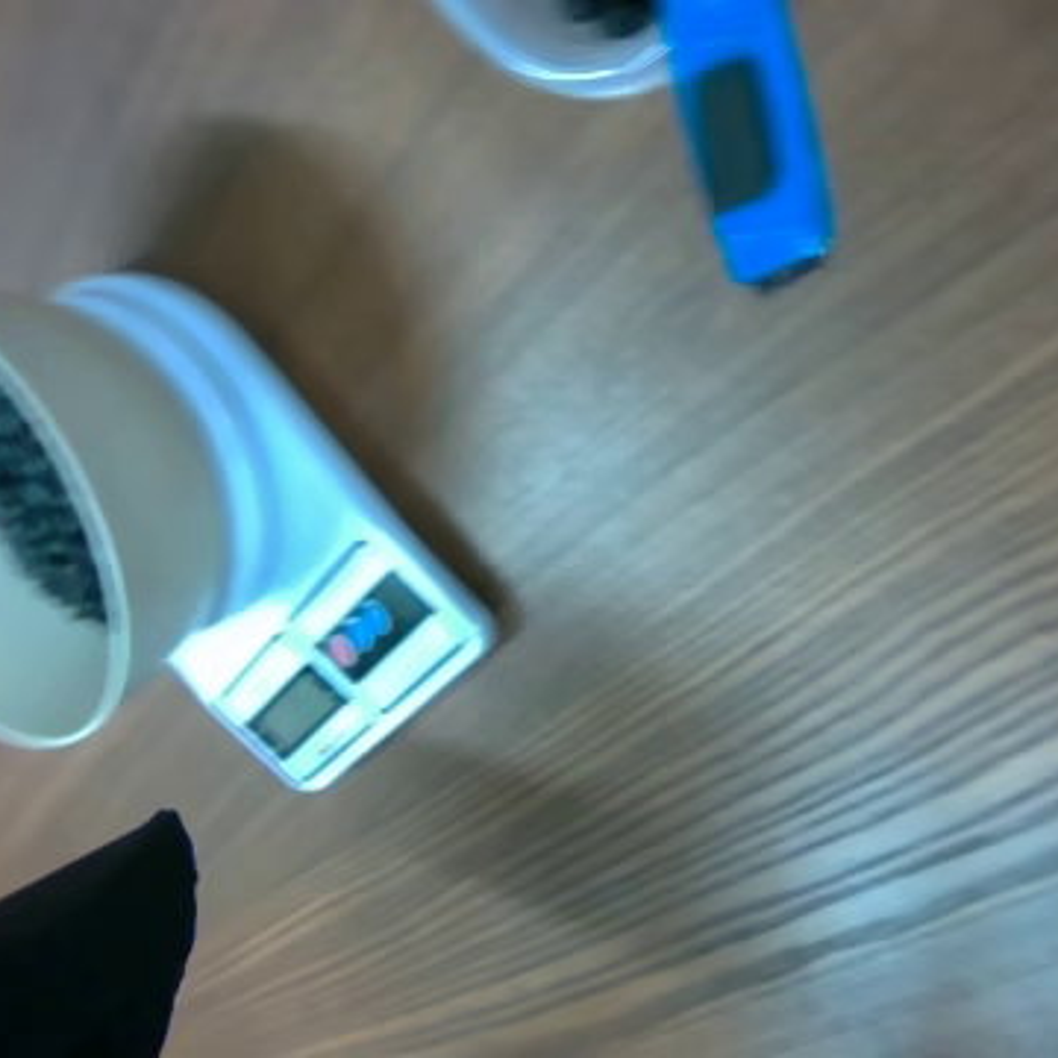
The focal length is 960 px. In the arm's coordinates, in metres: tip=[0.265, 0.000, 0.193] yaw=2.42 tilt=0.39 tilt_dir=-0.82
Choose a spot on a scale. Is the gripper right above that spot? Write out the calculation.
Scale: at (345, 633)
Spot straight below the gripper: (938, 398)
Error right in the picture ≈ -0.214 m
Error up in the picture ≈ -0.114 m
Picture right, in the arm's axes = (cos(yaw), sin(yaw)) = (cos(2.42), sin(2.42)) = (-0.751, 0.661)
Picture up, in the arm's axes = (-sin(yaw), cos(yaw)) = (-0.661, -0.751)
Move = error right × picture right + error up × picture up = -0.214 × (-0.751, 0.661) + (-0.114) × (-0.661, -0.751) = (0.236, -0.056) m
Goal = tip + move = (0.265, 0.000) + (0.236, -0.056) = (0.501, -0.056) m
Distance to move = √(0.236² + (-0.056)²) = 0.243 m
Lined up (within 0.02 m)? 0.243 ≥ 0.02, so no
